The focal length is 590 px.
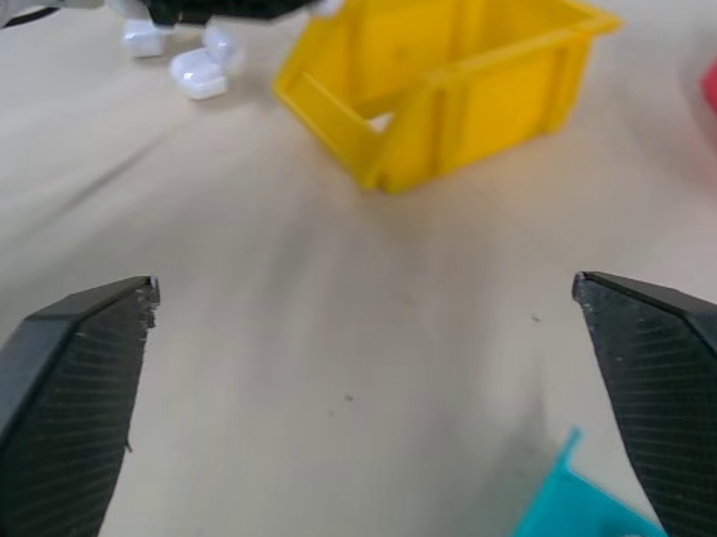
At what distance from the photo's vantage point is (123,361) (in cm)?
8.6

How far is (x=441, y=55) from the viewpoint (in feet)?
1.46

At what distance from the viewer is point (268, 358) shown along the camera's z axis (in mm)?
283

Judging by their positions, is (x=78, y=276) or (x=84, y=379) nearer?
(x=84, y=379)

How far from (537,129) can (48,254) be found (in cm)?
31.5

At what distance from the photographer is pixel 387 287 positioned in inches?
12.32

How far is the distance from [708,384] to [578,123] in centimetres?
37.8

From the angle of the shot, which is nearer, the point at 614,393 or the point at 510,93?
the point at 614,393

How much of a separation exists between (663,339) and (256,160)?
0.35 meters

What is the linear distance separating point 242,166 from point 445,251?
0.496 feet

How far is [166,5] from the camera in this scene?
26.2 cm

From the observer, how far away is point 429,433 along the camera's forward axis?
0.25 m

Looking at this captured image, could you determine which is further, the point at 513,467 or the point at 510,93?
the point at 510,93

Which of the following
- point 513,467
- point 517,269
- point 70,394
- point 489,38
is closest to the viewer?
point 70,394

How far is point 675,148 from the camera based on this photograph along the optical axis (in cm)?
38.6

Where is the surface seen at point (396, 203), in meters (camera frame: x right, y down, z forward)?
(0.023, -0.040, 0.362)

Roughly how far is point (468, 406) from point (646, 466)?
0.598 ft

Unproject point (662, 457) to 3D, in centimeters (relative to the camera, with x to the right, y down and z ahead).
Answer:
(4.0, 2.5, 7.9)

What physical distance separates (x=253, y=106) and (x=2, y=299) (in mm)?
220

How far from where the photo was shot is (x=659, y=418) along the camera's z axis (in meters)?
0.08

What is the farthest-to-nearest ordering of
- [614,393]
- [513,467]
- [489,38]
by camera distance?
[489,38]
[513,467]
[614,393]

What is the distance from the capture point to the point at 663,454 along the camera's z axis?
0.08 m

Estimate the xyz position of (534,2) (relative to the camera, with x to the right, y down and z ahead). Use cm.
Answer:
(12.1, -18.5, 40.3)
